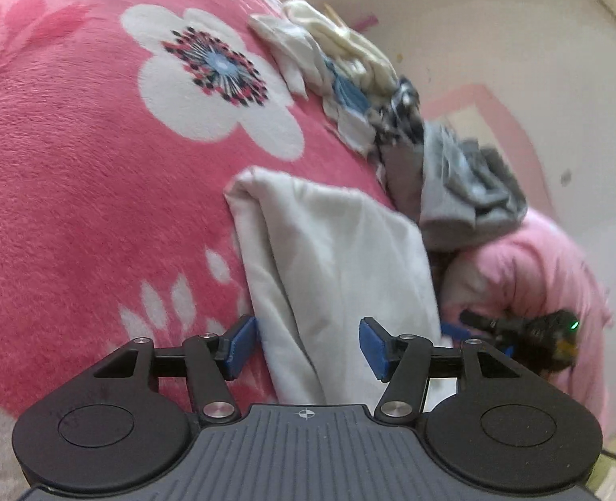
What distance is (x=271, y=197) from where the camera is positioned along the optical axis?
0.582ft

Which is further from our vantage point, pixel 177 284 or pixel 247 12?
pixel 247 12

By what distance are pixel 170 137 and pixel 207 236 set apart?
69 millimetres

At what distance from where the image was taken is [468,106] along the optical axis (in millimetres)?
1274

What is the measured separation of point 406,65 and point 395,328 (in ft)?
5.751

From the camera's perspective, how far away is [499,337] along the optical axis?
270 millimetres

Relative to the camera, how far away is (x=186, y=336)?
125mm

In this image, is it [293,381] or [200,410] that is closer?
[200,410]

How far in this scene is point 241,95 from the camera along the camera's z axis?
25.4cm

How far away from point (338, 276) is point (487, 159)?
47.1 centimetres

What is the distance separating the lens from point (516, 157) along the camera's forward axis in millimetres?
1163

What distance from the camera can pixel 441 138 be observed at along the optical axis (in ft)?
1.648

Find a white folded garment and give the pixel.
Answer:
[331, 261]

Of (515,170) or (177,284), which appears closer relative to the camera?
(177,284)

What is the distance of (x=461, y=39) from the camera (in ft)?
4.128

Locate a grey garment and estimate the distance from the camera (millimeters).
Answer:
(463, 189), 452 millimeters

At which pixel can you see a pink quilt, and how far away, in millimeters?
(547,277), 384 millimeters

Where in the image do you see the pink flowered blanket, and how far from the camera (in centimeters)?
(86,189), 10.8 centimeters

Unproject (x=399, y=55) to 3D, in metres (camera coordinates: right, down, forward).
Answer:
(0.551, -1.179, 1.480)

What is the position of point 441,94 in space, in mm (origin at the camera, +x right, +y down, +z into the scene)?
(724, -849, 1354)

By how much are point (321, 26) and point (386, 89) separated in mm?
186
